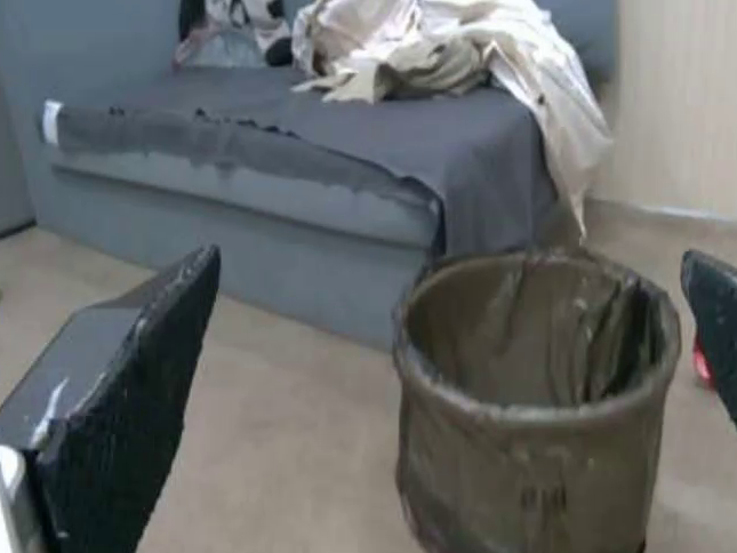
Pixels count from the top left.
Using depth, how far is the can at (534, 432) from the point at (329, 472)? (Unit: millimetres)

around 422 mm

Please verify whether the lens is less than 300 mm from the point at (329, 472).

no

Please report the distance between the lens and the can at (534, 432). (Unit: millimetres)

around 393 mm

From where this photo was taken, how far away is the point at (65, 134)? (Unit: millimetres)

around 1398 mm

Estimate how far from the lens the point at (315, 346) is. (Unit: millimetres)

around 1021 mm

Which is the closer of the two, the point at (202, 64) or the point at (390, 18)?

the point at (390, 18)

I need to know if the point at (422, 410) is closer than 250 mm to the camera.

no

